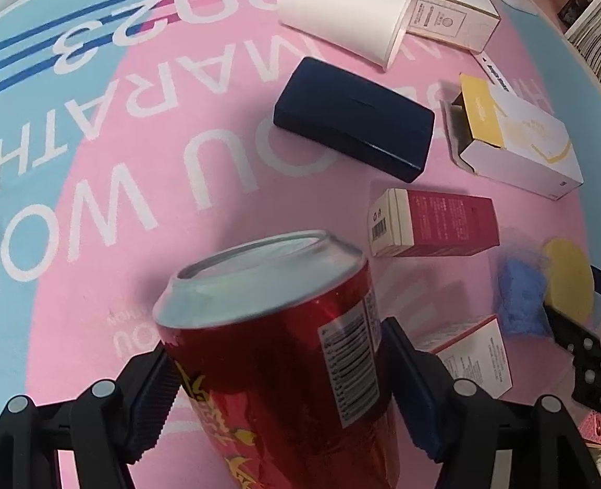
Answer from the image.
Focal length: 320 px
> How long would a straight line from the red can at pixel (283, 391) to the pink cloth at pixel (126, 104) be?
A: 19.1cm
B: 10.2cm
A
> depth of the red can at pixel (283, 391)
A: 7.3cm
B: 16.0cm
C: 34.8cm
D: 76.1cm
A
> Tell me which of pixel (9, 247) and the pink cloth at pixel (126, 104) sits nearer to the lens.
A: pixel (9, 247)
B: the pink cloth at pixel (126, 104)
A
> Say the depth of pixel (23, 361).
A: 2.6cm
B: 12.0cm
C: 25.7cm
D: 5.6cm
B
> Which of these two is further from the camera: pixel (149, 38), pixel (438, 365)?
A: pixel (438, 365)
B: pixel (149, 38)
B
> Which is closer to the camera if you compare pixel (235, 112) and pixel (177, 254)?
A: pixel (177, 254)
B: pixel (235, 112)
A
